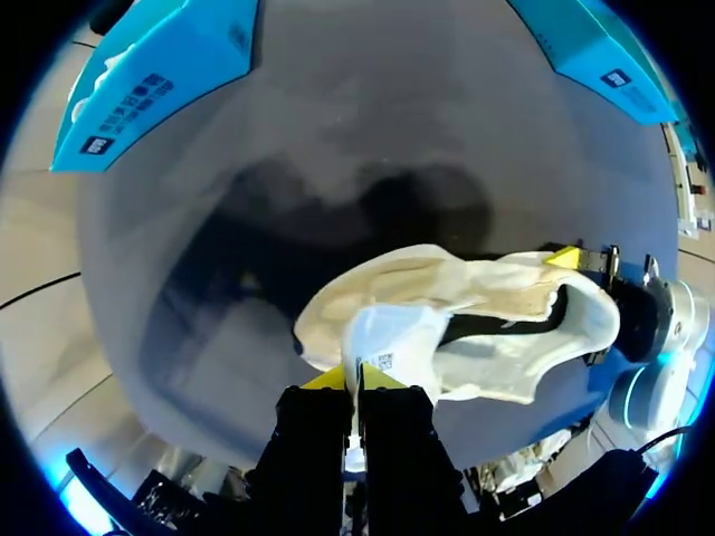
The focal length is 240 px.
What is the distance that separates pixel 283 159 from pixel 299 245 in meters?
0.09

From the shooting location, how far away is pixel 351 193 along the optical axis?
0.21 metres

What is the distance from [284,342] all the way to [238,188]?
6.81 inches

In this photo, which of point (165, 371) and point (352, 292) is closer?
point (352, 292)

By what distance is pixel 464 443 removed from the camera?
0.27 meters

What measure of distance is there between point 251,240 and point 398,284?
152mm

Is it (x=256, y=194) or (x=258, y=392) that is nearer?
(x=256, y=194)

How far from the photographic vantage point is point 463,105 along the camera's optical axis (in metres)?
0.18

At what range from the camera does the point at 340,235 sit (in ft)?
0.71

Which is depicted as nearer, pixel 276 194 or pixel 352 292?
pixel 352 292

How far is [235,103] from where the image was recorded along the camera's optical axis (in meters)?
0.19

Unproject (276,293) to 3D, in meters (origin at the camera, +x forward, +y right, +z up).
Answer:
(0.233, -0.081, -0.020)

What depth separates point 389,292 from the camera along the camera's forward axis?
0.17 metres

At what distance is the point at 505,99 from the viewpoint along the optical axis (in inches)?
6.62

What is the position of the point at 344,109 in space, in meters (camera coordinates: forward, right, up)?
(0.189, -0.011, 0.158)

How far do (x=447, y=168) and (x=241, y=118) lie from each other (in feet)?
0.73

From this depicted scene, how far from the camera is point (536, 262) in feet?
0.61
